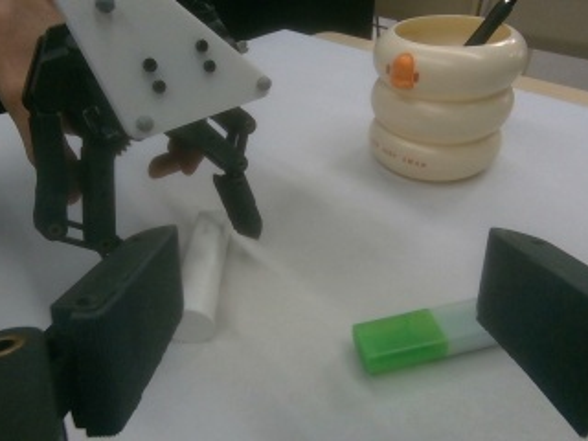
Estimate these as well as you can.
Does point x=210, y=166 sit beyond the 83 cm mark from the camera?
No
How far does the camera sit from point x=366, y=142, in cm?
Approximately 35.9 cm
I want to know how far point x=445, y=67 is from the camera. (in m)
Approximately 0.246 m
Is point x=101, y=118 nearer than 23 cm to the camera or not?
Yes
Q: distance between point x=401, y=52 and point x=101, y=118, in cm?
Approximately 18.9 cm
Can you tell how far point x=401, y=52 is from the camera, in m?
Approximately 0.258 m
